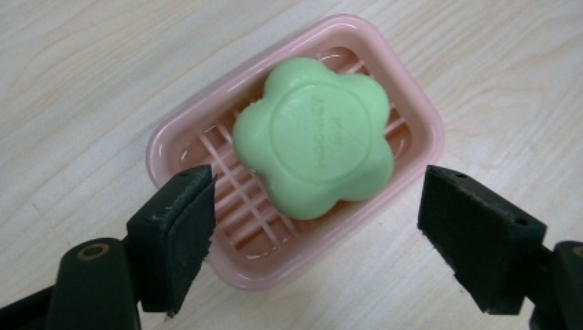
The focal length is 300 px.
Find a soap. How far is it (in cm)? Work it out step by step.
Location: (314, 135)
Opposite edges: (271, 72), (369, 198)
Span in pixels = sqrt((369 - 271)**2 + (198 - 72)**2) = 160 px
Physical span ~ 6.4 cm
Distance = focal length * physical span / span in pixels = 300 * 6.4 / 160 = 12.0 cm
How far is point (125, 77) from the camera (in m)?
0.159
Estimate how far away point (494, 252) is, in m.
0.068
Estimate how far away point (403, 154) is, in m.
0.148
